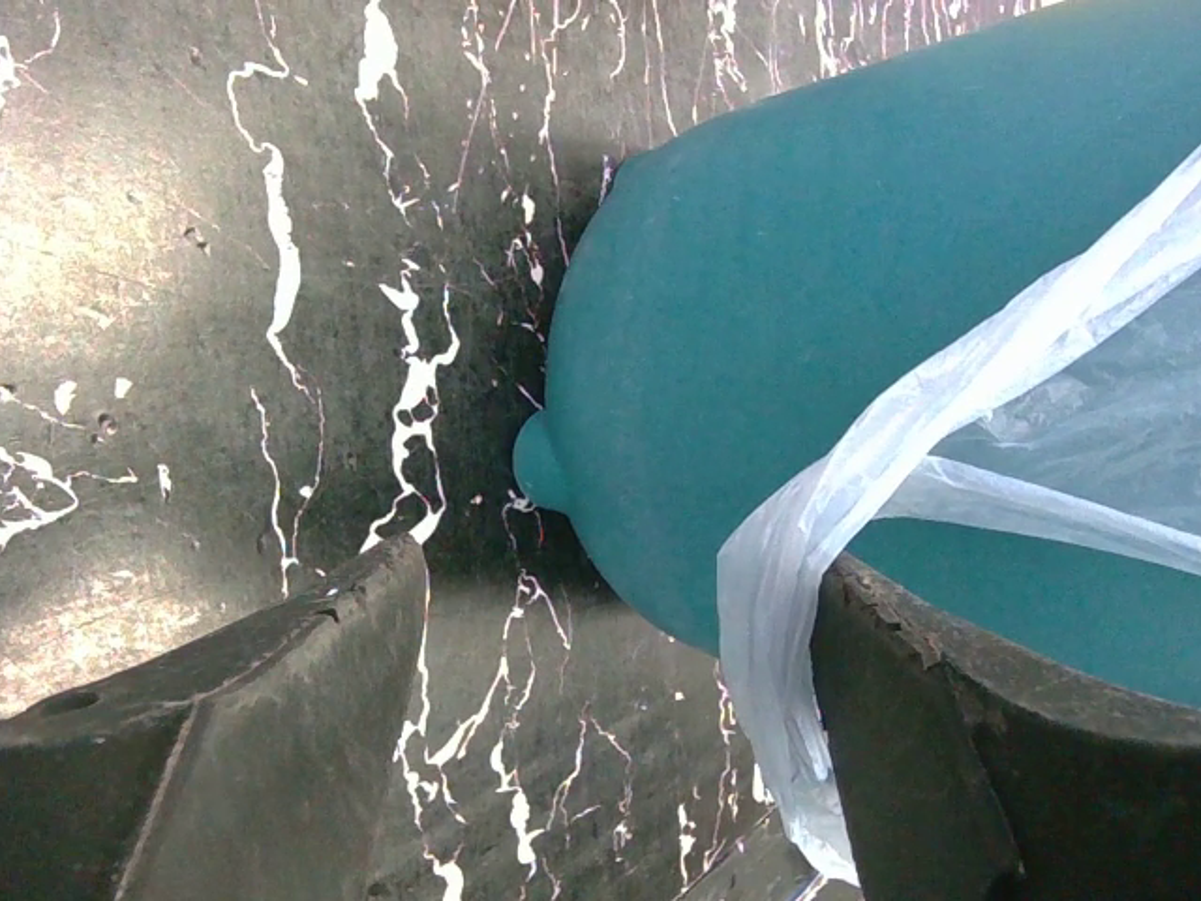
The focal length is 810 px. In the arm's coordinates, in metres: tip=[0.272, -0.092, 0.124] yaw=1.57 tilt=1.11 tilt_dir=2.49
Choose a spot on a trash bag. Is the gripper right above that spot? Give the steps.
Trash bag: at (1177, 417)
Where the gripper would land: (291, 501)
Error right in the image ~ 0.066 m
Error up in the image ~ 0.026 m
Image right, in the arm's axes = (cos(yaw), sin(yaw)) = (cos(1.57), sin(1.57)) = (0.001, 1.000)
Image up, in the arm's axes = (-sin(yaw), cos(yaw)) = (-1.000, 0.001)
Move = error right * image right + error up * image up = 0.066 * (0.001, 1.000) + 0.026 * (-1.000, 0.001) = (-0.026, 0.066) m
Goal = tip + move = (0.272, -0.092) + (-0.026, 0.066) = (0.246, -0.026) m
Length of the move = sqrt((-0.026)**2 + 0.066**2) = 0.071 m
Lined up (within 0.02 m)? 0.071 >= 0.02, so no
